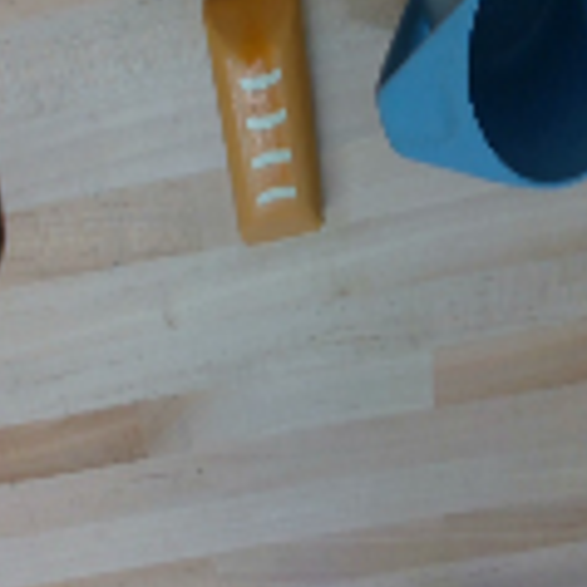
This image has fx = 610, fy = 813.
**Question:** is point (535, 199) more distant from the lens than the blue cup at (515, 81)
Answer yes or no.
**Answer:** Yes.

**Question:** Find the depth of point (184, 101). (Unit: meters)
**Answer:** 0.331

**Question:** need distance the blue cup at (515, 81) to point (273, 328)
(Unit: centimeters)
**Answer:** 17.5

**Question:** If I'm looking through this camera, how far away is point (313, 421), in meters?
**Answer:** 0.410

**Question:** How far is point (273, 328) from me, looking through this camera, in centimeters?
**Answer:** 38.3

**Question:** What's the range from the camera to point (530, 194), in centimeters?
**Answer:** 35.2

